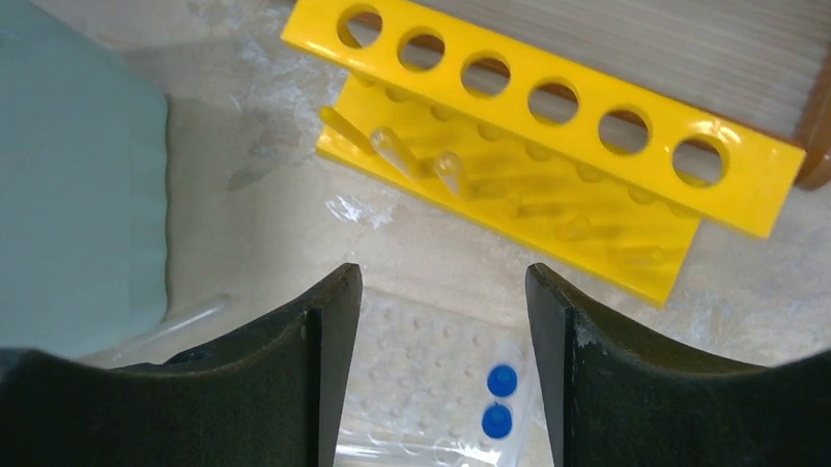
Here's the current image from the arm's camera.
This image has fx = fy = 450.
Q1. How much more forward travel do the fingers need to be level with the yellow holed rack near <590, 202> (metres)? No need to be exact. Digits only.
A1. 0.09

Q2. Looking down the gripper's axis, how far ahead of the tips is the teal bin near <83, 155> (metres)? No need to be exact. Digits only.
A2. 0.09

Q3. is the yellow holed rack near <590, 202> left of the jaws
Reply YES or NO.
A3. NO

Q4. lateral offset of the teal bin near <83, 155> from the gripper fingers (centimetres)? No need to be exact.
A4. 19 left

